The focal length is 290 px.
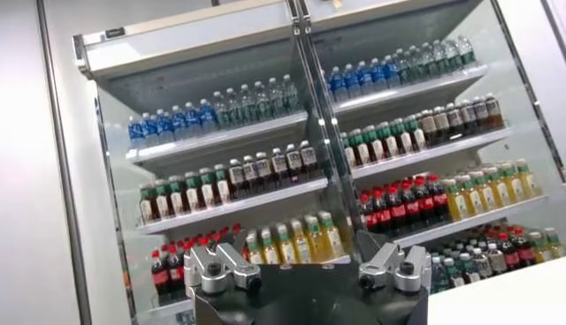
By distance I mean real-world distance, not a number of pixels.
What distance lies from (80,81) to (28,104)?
0.358 m

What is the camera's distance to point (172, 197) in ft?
4.379

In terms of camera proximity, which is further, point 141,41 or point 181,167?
point 181,167

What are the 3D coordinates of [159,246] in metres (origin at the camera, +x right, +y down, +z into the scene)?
(-0.627, 0.404, 1.473)

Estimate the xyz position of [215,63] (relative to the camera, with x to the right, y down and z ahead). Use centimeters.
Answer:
(-32.6, -50.1, 140.1)

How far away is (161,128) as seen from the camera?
4.577ft

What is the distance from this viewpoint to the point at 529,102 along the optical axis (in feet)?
4.398

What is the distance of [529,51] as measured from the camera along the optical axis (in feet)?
6.933

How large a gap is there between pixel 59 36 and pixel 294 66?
5.865ft

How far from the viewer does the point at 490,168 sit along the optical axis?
1405 mm

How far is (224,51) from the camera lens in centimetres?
135.8

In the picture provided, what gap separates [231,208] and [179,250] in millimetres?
294

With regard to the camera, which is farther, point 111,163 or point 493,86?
point 493,86

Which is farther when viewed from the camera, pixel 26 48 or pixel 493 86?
pixel 26 48

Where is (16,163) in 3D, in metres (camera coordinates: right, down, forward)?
(-1.732, -0.021, 1.876)

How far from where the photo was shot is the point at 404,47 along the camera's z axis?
65.88 inches

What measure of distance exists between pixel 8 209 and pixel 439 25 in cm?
280.0

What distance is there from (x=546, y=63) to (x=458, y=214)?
5.443 ft

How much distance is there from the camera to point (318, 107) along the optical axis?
4.166ft

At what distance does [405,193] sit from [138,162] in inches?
50.33

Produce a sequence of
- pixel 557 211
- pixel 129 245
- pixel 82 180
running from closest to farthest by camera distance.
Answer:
pixel 129 245 → pixel 557 211 → pixel 82 180

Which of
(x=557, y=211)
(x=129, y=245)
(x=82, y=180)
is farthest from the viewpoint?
(x=82, y=180)

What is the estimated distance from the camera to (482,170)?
4.695 feet
